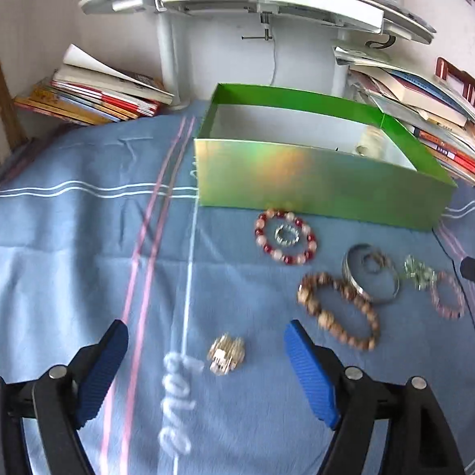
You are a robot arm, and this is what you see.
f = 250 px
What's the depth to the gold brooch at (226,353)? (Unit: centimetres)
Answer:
14.3 centimetres
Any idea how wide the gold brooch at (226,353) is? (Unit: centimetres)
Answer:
2.2 centimetres
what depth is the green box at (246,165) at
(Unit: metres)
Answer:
0.191 metres
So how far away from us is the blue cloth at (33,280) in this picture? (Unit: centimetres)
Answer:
19.4 centimetres
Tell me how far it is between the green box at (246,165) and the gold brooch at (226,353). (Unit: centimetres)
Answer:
14.3 centimetres
